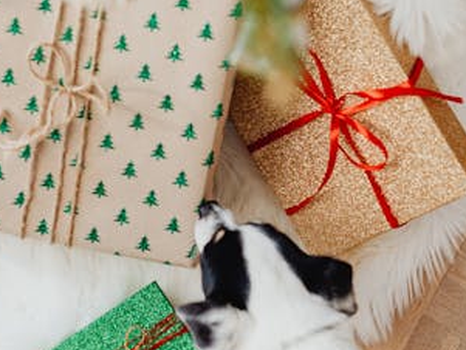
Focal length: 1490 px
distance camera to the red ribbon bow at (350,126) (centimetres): 134.1
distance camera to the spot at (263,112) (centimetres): 138.6
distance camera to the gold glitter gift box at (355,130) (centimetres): 134.2
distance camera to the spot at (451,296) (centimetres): 144.7
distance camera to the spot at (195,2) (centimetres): 126.3
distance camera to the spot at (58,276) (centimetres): 143.4
